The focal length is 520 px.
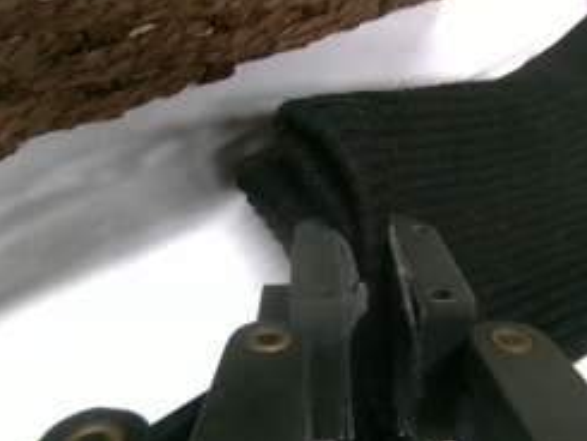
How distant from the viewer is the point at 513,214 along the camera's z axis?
0.341 feet

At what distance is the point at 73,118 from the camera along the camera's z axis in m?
0.112

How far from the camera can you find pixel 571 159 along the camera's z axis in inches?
4.60

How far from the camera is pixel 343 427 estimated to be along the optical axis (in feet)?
0.245

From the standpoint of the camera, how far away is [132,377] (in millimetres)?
109

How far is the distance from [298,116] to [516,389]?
0.063 meters

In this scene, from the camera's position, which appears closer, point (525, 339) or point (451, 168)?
point (525, 339)

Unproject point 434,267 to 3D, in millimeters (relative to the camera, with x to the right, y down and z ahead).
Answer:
(22, 7, 80)

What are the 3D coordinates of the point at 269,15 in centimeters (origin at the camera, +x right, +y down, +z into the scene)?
(-0.5, -4.7, 12.0)

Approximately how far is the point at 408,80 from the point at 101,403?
11.4 centimetres

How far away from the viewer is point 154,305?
11.4 cm

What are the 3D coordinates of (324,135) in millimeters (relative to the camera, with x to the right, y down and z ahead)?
(6, -16, 99)

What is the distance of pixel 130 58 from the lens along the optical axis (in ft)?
0.348

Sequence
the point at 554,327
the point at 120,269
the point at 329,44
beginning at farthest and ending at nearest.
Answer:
1. the point at 329,44
2. the point at 120,269
3. the point at 554,327

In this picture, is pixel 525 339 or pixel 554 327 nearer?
pixel 525 339

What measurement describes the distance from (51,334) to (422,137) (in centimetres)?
8.7

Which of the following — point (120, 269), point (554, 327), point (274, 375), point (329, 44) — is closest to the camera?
point (274, 375)

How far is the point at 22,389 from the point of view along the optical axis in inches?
4.08

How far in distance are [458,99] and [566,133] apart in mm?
28

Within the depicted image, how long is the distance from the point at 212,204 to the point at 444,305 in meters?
0.068

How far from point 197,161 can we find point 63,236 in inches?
1.36

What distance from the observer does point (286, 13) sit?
12.4 centimetres

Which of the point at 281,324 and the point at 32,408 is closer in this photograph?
the point at 281,324
